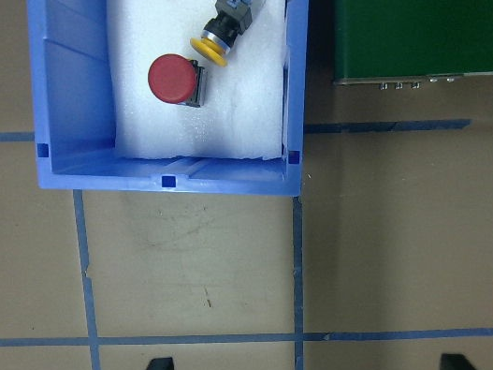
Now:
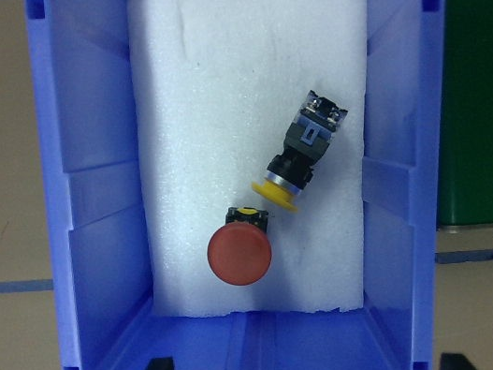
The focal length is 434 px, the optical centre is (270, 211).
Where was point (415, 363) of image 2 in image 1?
[290, 152]
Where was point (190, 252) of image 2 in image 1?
[145, 104]
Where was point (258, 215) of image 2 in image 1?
[193, 62]
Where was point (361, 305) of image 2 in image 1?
[279, 155]
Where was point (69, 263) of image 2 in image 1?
[44, 64]
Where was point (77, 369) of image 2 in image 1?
[46, 146]
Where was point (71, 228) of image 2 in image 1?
[45, 37]
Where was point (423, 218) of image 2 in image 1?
[297, 39]
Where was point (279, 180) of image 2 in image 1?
[211, 36]
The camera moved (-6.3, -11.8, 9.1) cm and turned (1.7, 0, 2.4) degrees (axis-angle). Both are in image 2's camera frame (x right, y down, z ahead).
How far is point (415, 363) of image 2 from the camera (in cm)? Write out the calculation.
Same point in image 1: (290, 152)
Lens distortion: small
Without the rotation = (290, 152) rotated by (-1.7, 0, -2.4) degrees = (288, 164)
Disparity in y = 164 - 363 = -199 px
Pixels from centre = 164 - 211 = -47 px
Depth = (focal length · move down - pixels from centre · move ahead) / disparity = (434 · (-11.8) - (-47) · 9.1) / (-199) = (-5121.2 - (-427.7)) / (-199) = -4693.5 / (-199) = 23.6 cm
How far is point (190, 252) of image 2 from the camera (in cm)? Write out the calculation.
Same point in image 1: (145, 104)
Lens distortion: small
Without the rotation = (145, 104) rotated by (-1.7, 0, -2.4) degrees = (142, 123)
Disparity in y = 123 - 252 = -129 px
Pixels from centre = 123 - 211 = -88 px
Depth = (focal length · move down - pixels from centre · move ahead) / disparity = (434 · (-11.8) - (-88) · 9.1) / (-129) = (-5121.2 - (-800.8)) / (-129) = -4320.4 / (-129) = 33.5 cm
